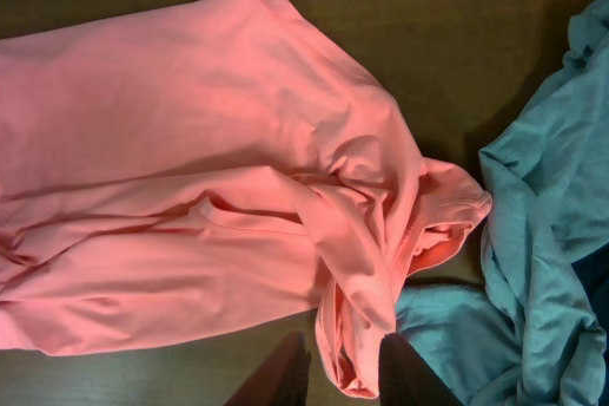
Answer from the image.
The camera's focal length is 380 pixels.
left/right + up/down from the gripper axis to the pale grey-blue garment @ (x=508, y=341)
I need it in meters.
It's 0.142m to the right and 0.166m down.

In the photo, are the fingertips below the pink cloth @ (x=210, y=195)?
Yes.

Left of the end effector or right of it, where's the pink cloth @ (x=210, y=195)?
Hmm, left.

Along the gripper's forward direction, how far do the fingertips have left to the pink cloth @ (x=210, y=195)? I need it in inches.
Something like 9.9in.

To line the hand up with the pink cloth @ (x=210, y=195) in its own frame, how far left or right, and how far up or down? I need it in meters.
Move the gripper 0.122m to the left and 0.061m down.

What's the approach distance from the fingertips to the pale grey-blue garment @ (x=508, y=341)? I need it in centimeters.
Estimated 18.0cm.

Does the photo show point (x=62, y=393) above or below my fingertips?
In the photo, point (x=62, y=393) is below the fingertips.

